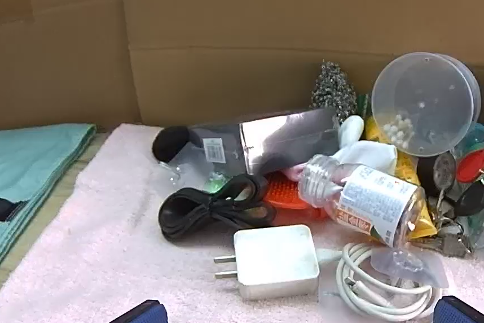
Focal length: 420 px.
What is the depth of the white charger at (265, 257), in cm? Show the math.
Real span ≈ 4.8 cm
Edges: (263, 228), (269, 298)
Apparent span = √((269 - 263)² + (298 - 228)²) = 70 px
Distance from the camera = focal length × real span / apparent span = 420 × 4.8 / 70 = 28.8 cm
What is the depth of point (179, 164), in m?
0.374
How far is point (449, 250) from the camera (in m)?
0.314
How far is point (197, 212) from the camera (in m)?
0.303
